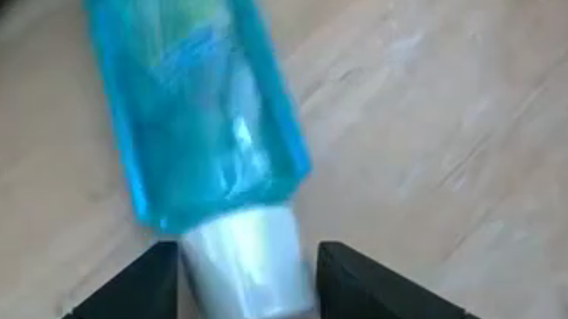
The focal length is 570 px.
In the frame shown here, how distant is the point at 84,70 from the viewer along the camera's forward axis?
0.417 ft

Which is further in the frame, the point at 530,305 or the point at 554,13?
the point at 554,13

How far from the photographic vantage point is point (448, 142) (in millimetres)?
139

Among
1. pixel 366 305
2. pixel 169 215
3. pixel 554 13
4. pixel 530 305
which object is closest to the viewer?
pixel 366 305

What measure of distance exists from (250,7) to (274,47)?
0.018 meters

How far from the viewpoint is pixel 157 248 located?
99 mm

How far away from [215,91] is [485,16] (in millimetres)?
82

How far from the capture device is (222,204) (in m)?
0.107

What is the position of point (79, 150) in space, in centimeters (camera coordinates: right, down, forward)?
(-4.5, -0.2, 12.0)

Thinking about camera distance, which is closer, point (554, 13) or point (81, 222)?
point (81, 222)

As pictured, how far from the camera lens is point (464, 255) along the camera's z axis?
12.9 cm

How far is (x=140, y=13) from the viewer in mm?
116

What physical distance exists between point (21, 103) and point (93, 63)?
1.9cm

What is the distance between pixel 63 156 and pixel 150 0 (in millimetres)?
39

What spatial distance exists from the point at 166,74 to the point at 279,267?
44 mm

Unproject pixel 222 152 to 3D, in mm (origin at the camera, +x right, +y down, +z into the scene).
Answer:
(-12, -1, 108)

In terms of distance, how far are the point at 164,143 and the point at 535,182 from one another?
0.284 ft

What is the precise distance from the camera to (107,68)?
11.6cm

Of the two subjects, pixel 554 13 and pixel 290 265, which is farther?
pixel 554 13

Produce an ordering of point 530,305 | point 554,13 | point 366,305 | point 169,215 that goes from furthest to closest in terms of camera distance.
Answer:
point 554,13 > point 530,305 > point 169,215 > point 366,305

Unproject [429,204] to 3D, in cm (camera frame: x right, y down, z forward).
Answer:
(3.2, 1.0, 13.2)

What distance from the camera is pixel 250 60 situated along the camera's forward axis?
116 mm

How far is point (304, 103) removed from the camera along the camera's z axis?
0.135 meters
